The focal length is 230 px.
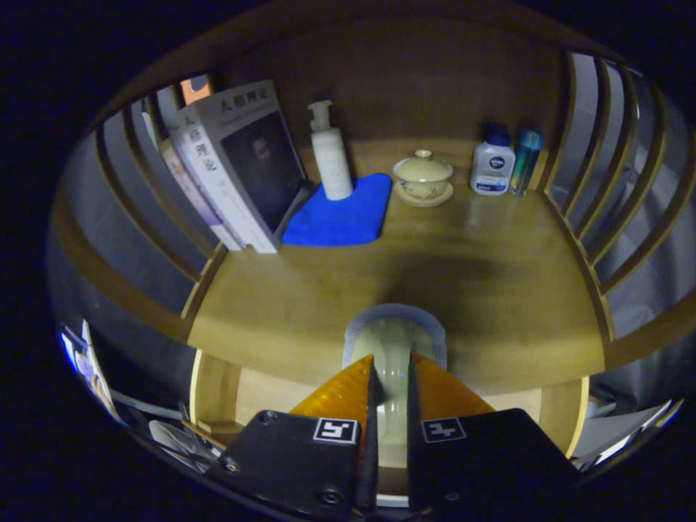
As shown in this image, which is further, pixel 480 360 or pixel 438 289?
pixel 438 289

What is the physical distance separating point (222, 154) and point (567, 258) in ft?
1.475

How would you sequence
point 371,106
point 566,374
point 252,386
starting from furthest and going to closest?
point 371,106 > point 252,386 > point 566,374

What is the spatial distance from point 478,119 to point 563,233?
0.231 metres

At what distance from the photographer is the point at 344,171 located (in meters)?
0.340

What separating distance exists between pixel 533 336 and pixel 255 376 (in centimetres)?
30.6

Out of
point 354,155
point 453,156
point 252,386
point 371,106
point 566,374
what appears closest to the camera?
point 566,374

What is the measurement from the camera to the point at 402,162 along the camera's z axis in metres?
0.307

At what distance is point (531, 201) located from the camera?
288 millimetres

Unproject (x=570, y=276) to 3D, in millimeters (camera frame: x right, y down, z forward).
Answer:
(270, 22, 189)

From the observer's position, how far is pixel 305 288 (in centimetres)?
27.9

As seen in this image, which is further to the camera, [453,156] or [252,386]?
[453,156]

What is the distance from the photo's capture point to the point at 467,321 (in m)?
0.202

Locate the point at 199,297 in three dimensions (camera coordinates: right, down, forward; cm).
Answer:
(-23.7, 6.2, 30.3)

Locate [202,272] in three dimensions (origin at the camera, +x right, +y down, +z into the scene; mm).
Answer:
(-238, 19, 320)

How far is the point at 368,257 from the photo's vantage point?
0.287 m

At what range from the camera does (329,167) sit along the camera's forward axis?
328 millimetres

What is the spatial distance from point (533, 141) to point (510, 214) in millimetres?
139

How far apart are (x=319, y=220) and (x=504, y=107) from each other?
1.092 feet

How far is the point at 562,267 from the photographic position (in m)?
0.201

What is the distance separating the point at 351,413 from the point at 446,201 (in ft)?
1.117

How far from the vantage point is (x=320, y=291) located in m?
0.271

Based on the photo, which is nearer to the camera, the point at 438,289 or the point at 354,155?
the point at 438,289
